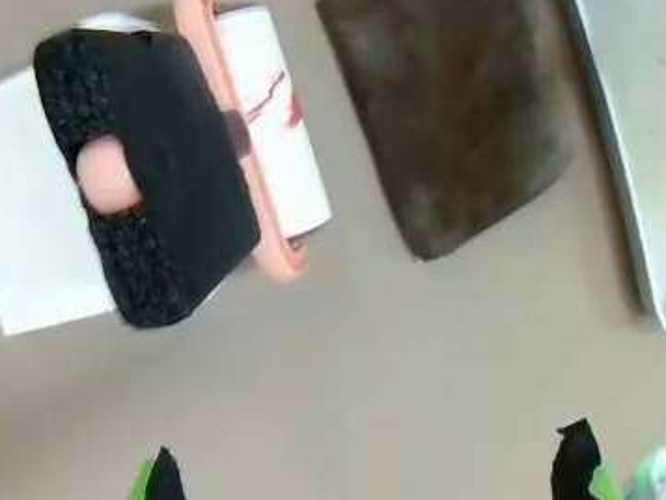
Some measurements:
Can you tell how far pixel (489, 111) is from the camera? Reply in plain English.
From the viewpoint of this photo, pixel (489, 111) is 0.426 m away.
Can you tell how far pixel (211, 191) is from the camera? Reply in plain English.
From the viewpoint of this photo, pixel (211, 191) is 0.208 m away.
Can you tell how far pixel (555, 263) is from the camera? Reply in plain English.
From the viewpoint of this photo, pixel (555, 263) is 0.477 m away.
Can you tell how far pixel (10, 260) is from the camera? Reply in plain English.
From the viewpoint of this photo, pixel (10, 260) is 0.267 m away.
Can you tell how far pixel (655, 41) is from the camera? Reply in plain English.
From the viewpoint of this photo, pixel (655, 41) is 0.555 m away.
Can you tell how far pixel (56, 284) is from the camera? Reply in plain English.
From the viewpoint of this photo, pixel (56, 284) is 0.263 m away.
